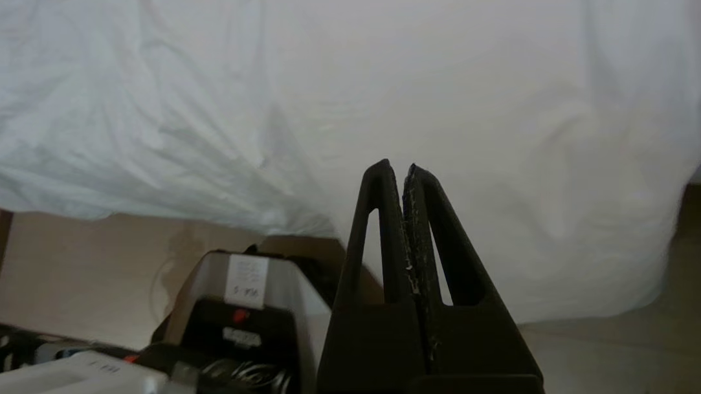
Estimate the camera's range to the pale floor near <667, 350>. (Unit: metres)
0.697
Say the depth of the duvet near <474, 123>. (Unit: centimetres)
32.0
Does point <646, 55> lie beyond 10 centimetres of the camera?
Yep
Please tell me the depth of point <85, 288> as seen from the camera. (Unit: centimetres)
161.4
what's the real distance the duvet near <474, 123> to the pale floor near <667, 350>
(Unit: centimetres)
67.4
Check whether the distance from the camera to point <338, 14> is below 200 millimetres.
Nope
